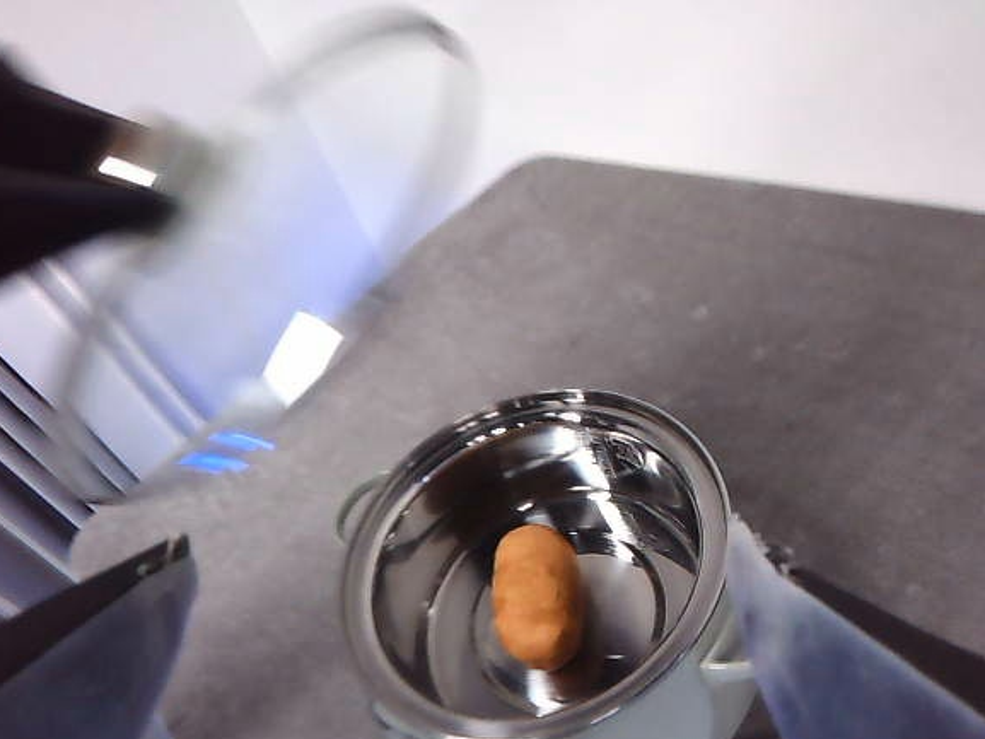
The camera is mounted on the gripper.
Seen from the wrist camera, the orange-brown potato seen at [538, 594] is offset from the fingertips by 4.3 cm to the right.
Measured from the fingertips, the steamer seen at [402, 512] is 38.4 cm away.
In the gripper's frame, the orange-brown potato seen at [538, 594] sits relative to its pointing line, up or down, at 19.6 cm down.
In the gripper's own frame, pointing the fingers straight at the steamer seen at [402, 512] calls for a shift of 4.3 cm to the left and 17.9 cm down.
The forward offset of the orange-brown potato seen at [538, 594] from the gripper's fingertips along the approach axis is 26.9 cm.
